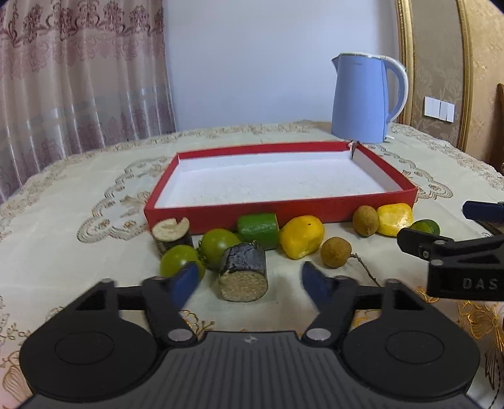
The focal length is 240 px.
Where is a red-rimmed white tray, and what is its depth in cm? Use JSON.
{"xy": [210, 188], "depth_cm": 31.9}
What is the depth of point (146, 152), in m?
0.505
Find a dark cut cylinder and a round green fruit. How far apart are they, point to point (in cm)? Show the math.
Dark cut cylinder: pixel (242, 276), depth ≈ 15.0 cm
Round green fruit: pixel (216, 240), depth ≈ 18.3 cm
Difference across the image ≈ 2.9 cm
Depth difference = 18.3 − 15.0 = 3.3 cm
Distance = √(difference across the image² + depth difference²) = √(2.9² + 3.3²) = 4.4 cm
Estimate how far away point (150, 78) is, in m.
1.085
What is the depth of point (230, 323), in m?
0.147
